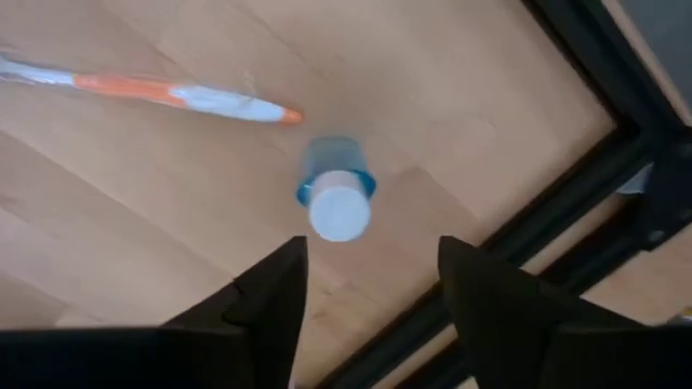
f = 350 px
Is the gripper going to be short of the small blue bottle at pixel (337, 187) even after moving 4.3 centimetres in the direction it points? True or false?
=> false
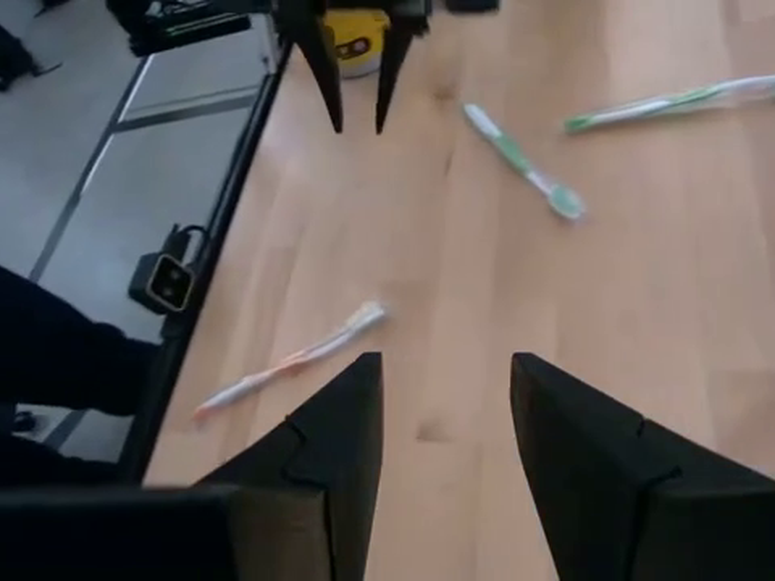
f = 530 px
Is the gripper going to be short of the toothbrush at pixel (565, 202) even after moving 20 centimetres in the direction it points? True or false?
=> true
